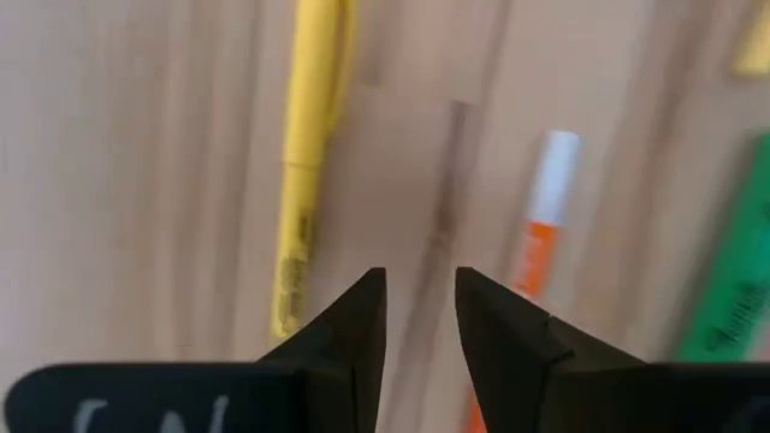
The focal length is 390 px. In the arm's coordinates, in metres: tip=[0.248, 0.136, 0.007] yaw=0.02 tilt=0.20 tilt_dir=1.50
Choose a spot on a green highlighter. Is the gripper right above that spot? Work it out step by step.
Green highlighter: at (723, 332)
Going straight down, the gripper lands at: (417, 266)
Offset right in the picture ≈ 0.107 m
Offset up in the picture ≈ -0.024 m
Picture right, in the arm's axes = (cos(yaw), sin(yaw)) = (cos(0.02), sin(0.02)) = (1.000, 0.020)
Picture up, in the arm's axes = (-sin(yaw), cos(yaw)) = (-0.020, 1.000)
Move = offset right × picture right + offset up × picture up = 0.107 × (1.000, 0.020) + (-0.024) × (-0.020, 1.000) = (0.107, -0.022) m
New position = tip + move = (0.248, 0.136) + (0.107, -0.022) = (0.355, 0.114) m
Distance to move = √(0.107² + (-0.022)²) = 0.109 m
Lined up (within 0.02 m)? 0.109 ≥ 0.02, so no
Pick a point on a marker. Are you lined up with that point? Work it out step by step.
Marker: at (560, 158)
Going straight down, the gripper lands at: (417, 266)
Offset right in the picture ≈ 0.047 m
Offset up in the picture ≈ 0.036 m
Picture right, in the arm's axes = (cos(yaw), sin(yaw)) = (cos(0.02), sin(0.02)) = (1.000, 0.020)
Picture up, in the arm's axes = (-sin(yaw), cos(yaw)) = (-0.020, 1.000)
Move = offset right × picture right + offset up × picture up = 0.047 × (1.000, 0.020) + 0.036 × (-0.020, 1.000) = (0.046, 0.037) m
New position = tip + move = (0.248, 0.136) + (0.046, 0.037) = (0.294, 0.173) m
Distance to move = √(0.046² + 0.037²) = 0.059 m
Lined up (within 0.02 m)? 0.059 ≥ 0.02, so no
